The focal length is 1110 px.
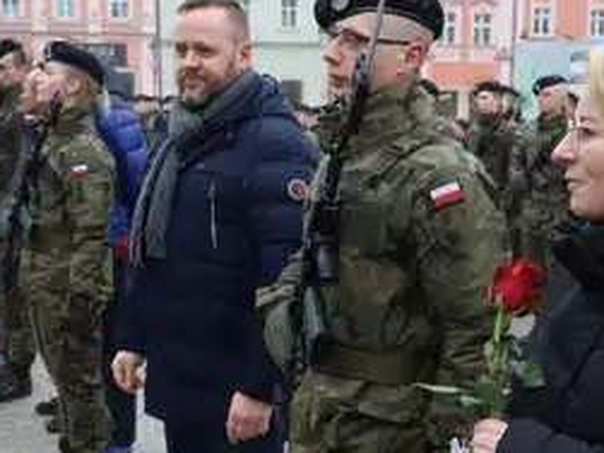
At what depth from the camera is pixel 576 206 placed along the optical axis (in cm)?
194

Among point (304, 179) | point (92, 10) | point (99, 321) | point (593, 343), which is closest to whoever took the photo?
point (593, 343)

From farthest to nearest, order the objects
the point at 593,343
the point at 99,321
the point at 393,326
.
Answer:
the point at 99,321, the point at 393,326, the point at 593,343

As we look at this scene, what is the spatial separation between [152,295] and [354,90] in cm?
125

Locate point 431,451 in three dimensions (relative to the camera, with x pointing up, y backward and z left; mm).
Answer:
(-580, -2846, -336)

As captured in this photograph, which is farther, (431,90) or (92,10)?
(92,10)

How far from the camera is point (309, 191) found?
311cm

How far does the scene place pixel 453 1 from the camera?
47.5 m

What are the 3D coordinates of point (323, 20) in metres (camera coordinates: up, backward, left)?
(0.59, -3.25, -0.06)

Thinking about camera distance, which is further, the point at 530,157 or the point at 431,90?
the point at 530,157

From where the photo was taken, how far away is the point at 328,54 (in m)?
3.22

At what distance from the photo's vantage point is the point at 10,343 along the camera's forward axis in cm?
744

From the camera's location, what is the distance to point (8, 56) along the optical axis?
23.7 feet

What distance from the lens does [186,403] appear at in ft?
12.0

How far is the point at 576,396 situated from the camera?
1794mm

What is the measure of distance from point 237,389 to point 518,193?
8441mm

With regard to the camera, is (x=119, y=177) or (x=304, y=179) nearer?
(x=304, y=179)

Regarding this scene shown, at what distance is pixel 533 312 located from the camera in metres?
2.04

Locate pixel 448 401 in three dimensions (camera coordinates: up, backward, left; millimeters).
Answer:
(-422, -2673, -356)

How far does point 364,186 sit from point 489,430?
1147 mm

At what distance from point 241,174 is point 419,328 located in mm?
949

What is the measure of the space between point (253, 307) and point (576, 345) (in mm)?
1901

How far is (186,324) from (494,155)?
31.0 ft
